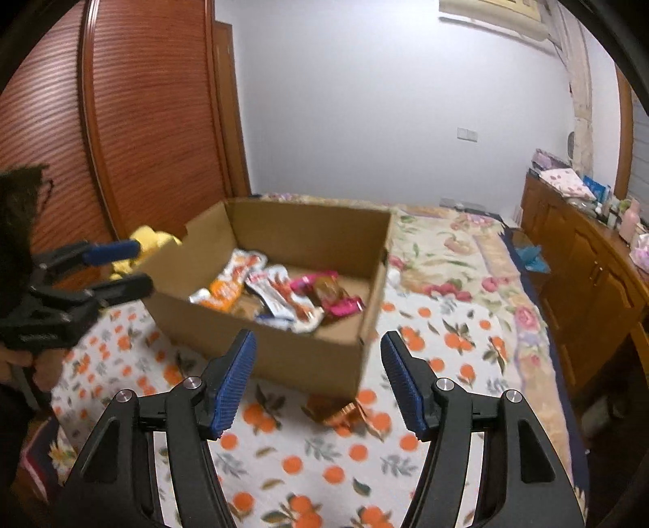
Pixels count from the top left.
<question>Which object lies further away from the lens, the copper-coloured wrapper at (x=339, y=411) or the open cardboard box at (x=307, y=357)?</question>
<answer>the copper-coloured wrapper</answer>
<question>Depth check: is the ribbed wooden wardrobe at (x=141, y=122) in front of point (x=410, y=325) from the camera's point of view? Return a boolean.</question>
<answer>false</answer>
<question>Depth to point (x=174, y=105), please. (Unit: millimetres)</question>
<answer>roughly 793 mm</answer>
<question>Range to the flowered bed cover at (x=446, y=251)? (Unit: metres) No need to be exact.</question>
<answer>roughly 0.97 m</answer>
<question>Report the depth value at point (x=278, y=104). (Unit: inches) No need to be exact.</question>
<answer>roughly 71 in</answer>
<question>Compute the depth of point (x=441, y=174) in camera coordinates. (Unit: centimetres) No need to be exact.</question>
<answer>roughly 176 cm</answer>
